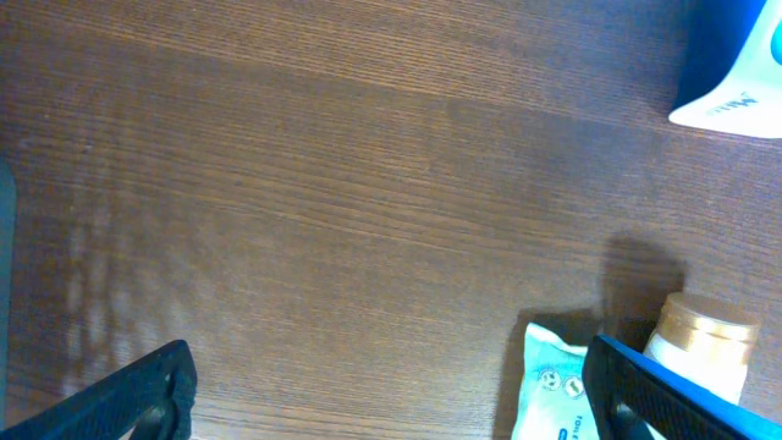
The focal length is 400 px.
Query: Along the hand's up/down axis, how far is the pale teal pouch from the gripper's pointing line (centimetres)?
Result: Down 16.6 cm.
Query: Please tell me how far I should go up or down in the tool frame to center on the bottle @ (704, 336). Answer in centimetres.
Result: Down 9.8 cm.
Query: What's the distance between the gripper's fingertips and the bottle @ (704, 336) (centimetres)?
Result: 24.5 cm.
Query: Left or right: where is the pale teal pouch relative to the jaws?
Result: Right.
